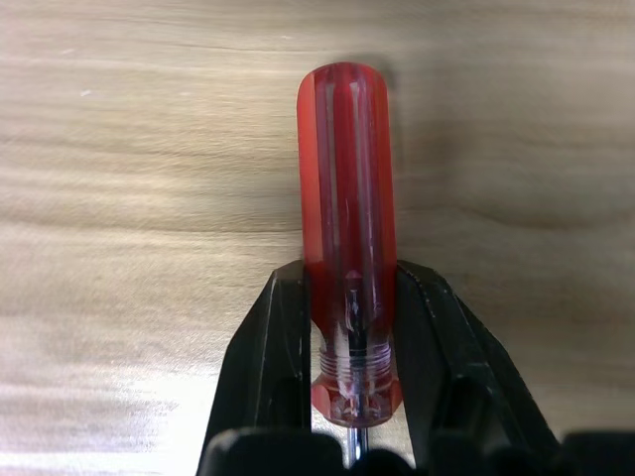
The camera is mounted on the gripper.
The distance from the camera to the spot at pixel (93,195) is 4.6 in.
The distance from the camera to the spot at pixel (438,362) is 2.6 in.
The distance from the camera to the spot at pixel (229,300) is 4.5 in.
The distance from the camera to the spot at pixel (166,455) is 4.5 in.
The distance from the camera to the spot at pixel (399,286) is 3.6 in.
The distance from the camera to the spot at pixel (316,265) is 3.7 in.
